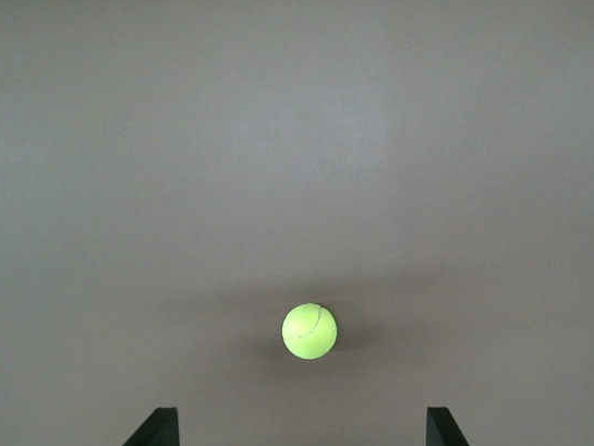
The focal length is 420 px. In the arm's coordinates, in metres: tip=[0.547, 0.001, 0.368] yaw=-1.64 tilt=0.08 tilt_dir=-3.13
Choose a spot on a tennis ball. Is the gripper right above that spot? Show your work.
Tennis ball: pixel (310, 330)
Going straight down, the gripper lands at: (320, 252)
Gap right in the picture ≈ -0.014 m
Gap up in the picture ≈ -0.086 m
Picture right, in the arm's axes = (cos(yaw), sin(yaw)) = (cos(-1.64), sin(-1.64)) = (-0.069, -0.998)
Picture up, in the arm's axes = (-sin(yaw), cos(yaw)) = (0.998, -0.069)
Move = gap right × picture right + gap up × picture up = -0.014 × (-0.069, -0.998) + (-0.086) × (0.998, -0.069) = (-0.085, 0.020) m
Target = tip + move = (0.547, 0.001) + (-0.085, 0.020) = (0.462, 0.021) m
Length of the move = √((-0.085)² + 0.020²) = 0.087 m
Lined up (within 0.02 m)? 0.087 ≥ 0.02, so no
